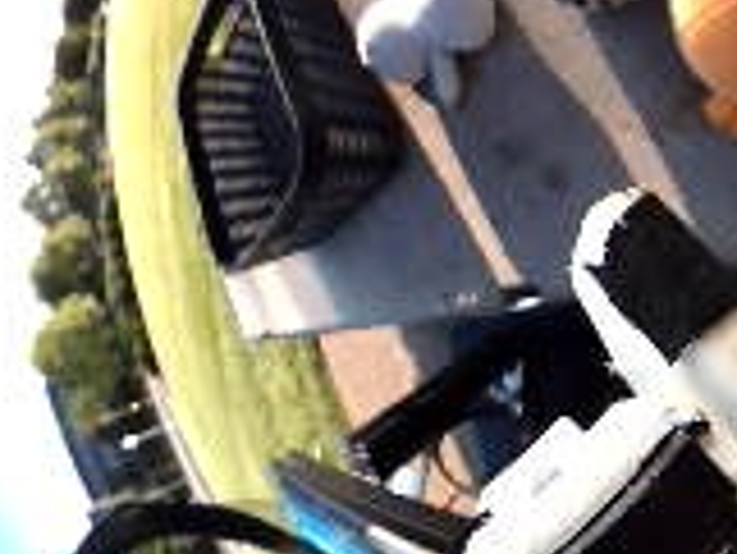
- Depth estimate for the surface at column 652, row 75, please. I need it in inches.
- Approx. 7.2 inches
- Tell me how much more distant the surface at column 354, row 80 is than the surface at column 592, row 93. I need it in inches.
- Approx. 4.9 inches
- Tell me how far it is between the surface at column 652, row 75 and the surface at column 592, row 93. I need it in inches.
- Approx. 2.0 inches
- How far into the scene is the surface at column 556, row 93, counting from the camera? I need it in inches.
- Approx. 9.5 inches
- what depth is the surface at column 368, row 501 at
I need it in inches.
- Approx. 11.5 inches
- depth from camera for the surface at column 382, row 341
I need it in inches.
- Approx. 52.6 inches
